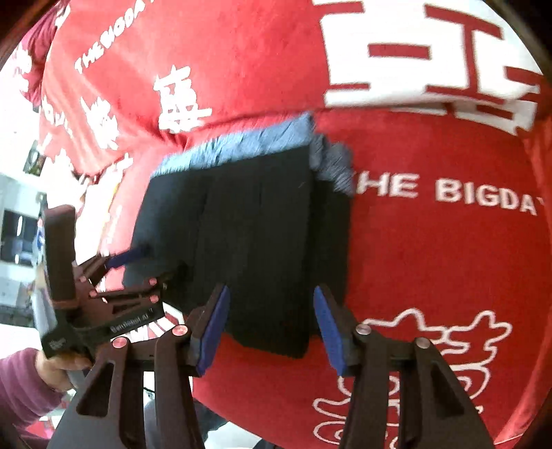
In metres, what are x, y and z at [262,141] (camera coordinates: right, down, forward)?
(-0.008, -0.083, 0.176)

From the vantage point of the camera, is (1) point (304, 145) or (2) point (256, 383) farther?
(2) point (256, 383)

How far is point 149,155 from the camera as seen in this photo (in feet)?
1.572

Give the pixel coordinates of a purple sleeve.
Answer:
[24,376]

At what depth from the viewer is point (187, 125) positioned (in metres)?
0.340

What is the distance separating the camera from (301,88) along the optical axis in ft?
0.711

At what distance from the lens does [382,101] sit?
19.0cm

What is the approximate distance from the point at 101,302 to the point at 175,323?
15.6cm

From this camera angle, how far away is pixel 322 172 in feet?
0.539

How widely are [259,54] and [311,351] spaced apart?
33.8 cm

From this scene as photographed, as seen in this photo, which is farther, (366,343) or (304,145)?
(304,145)

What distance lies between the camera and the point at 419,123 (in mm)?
186

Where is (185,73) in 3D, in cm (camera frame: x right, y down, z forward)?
(-14.0, -26.1, 24.9)

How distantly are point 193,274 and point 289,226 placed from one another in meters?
0.103

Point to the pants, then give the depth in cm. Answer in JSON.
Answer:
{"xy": [255, 235], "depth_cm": 16.8}

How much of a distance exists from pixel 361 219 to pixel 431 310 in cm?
11.0

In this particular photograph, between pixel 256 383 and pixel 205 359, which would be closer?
pixel 205 359

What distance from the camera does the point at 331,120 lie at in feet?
0.799

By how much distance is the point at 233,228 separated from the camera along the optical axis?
7.04 inches
